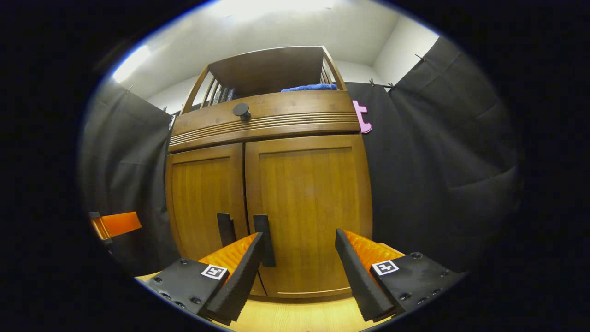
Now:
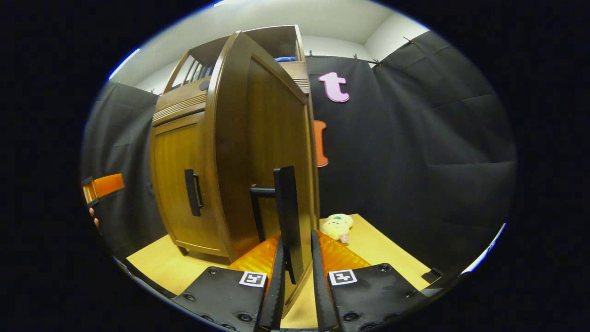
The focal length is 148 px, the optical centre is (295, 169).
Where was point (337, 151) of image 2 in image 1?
hidden
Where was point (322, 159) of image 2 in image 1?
hidden
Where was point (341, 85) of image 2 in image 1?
[363, 114]
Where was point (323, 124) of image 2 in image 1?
hidden
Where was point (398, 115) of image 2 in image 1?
[417, 141]
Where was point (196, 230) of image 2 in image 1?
hidden
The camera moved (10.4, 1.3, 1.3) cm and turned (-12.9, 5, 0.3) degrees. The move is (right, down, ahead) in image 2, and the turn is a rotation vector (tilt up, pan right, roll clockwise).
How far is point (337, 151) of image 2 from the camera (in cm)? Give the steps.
In image 1: hidden, so can't triangulate
Estimated depth ≈ 88.4 cm
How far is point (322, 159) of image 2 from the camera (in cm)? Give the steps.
In image 1: hidden, so can't triangulate
Estimated depth ≈ 88.5 cm
